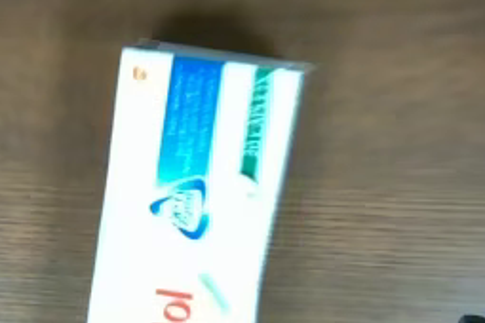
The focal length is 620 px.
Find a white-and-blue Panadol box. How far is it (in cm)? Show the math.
Position in the image: (204, 105)
Edge pixels: (99, 235), (264, 264)
Size in the image = √((264 - 99)² + (264 - 235)²) = 168 px
Actual size ≈ 4.8 cm
Distance from the camera = focal length · actual size / size in the image = 620 · 4.8 / 168 = 17.7 cm
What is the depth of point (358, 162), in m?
0.201
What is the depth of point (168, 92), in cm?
17.0
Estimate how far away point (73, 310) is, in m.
0.212
